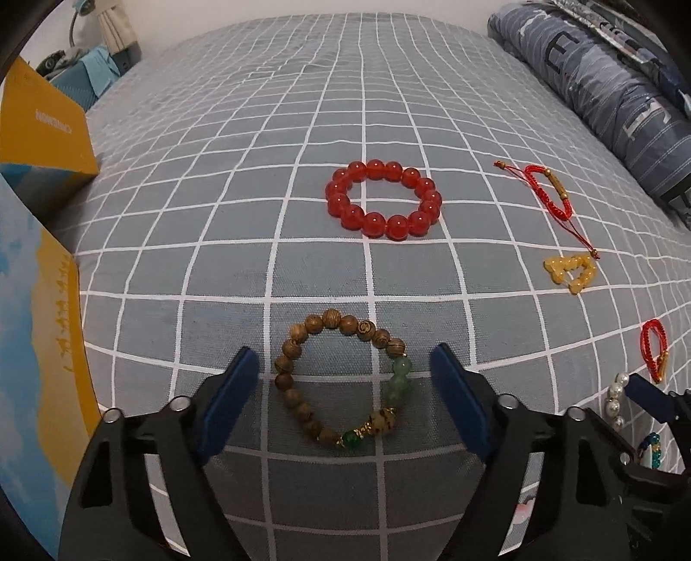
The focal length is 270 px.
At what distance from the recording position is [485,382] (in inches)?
3.13

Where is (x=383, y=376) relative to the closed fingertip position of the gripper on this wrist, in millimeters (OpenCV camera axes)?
(18, 6, -21)

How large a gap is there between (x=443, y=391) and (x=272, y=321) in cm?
8.2

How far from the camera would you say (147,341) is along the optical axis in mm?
114

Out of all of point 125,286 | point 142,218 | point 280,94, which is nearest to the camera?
point 125,286

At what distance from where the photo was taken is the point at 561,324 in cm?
12.0

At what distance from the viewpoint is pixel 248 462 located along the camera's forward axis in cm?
9.2

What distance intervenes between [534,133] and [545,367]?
1.081 ft

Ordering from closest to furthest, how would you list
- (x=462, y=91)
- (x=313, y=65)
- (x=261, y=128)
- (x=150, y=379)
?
(x=150, y=379) → (x=261, y=128) → (x=462, y=91) → (x=313, y=65)

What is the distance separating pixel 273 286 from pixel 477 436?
110 millimetres

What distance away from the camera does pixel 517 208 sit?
0.164 meters

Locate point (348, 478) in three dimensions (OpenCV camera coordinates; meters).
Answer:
(0.002, 0.082, 0.089)

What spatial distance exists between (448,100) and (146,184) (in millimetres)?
376

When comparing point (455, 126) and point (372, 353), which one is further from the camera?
point (455, 126)

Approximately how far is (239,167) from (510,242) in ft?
0.677

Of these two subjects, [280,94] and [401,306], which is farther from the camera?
[280,94]

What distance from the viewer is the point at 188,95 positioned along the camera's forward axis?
321 millimetres

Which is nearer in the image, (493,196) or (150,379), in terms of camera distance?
(150,379)

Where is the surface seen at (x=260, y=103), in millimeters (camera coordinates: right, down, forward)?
(-101, -220, 260)

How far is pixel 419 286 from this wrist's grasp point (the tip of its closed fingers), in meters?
0.051

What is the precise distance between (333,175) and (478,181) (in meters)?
0.113

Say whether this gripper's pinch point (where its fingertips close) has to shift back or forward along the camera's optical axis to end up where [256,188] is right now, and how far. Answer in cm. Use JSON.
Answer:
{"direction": "forward", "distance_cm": 3.9}

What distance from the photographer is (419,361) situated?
0.370ft

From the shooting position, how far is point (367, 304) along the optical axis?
0.413ft

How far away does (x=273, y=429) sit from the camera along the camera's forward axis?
0.325 feet

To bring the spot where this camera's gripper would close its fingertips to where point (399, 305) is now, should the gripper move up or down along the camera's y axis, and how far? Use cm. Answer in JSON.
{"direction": "up", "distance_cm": 2.4}

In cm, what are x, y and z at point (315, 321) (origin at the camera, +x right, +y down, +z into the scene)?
(-1.3, 1.7, 11.9)
